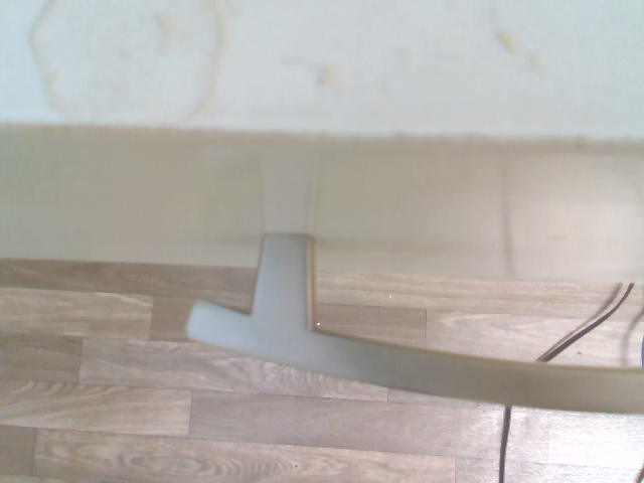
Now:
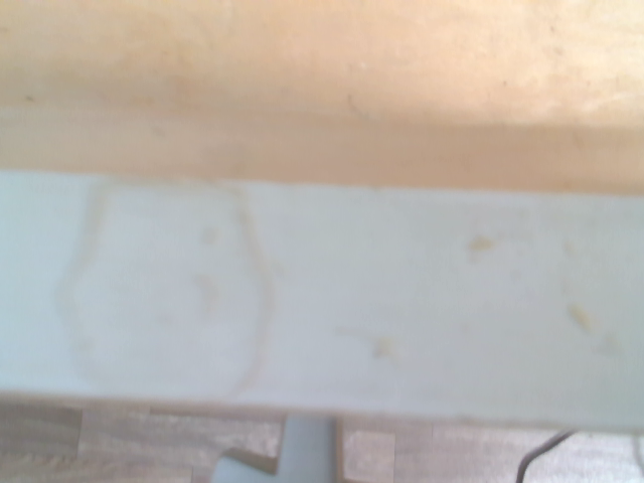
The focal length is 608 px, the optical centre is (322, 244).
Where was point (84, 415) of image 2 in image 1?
[84, 342]
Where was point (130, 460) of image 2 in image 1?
[131, 384]
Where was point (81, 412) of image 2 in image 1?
[80, 339]
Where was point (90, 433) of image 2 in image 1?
[90, 359]
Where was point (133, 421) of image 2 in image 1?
[132, 347]
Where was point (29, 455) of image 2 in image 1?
[31, 382]
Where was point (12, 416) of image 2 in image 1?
[13, 345]
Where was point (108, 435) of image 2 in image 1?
[108, 361]
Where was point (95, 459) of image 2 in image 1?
[96, 384]
